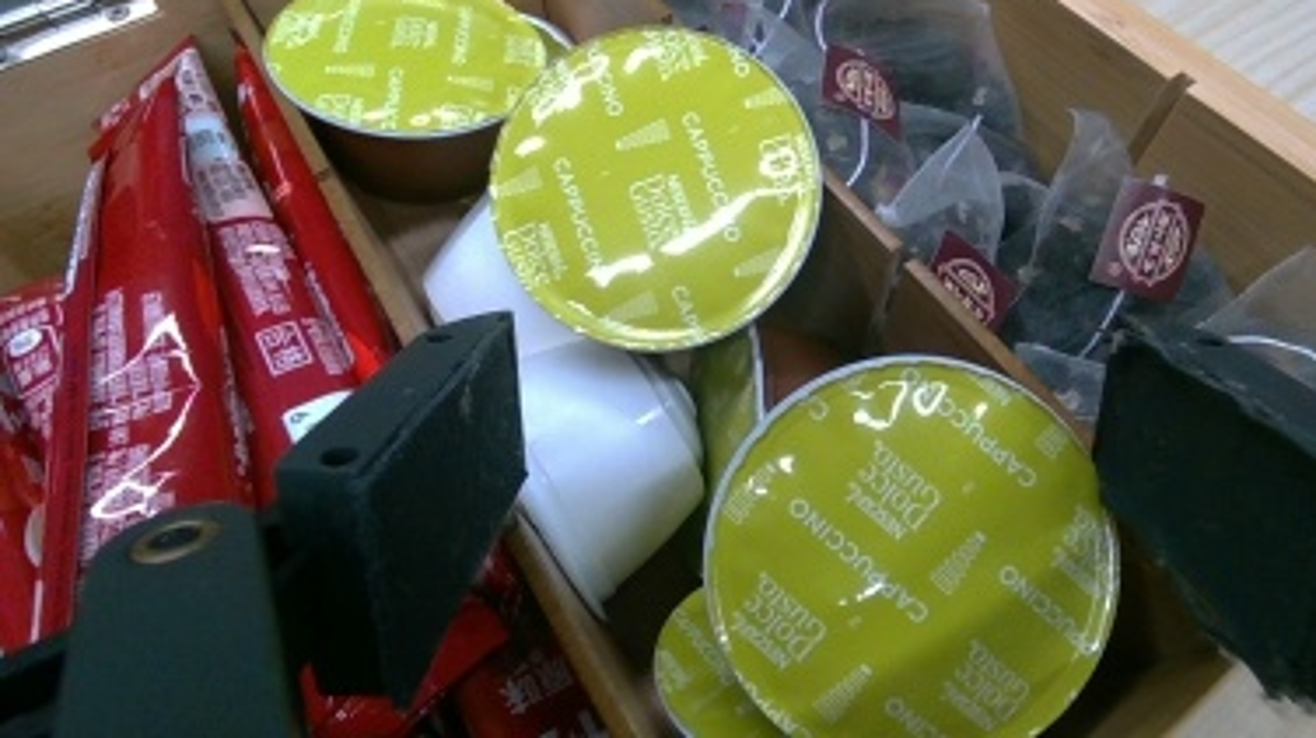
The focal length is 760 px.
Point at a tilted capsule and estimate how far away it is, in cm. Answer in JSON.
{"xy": [652, 187], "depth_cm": 12.3}
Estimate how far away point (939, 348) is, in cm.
12.4
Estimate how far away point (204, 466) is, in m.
0.10
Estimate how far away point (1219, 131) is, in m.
0.14
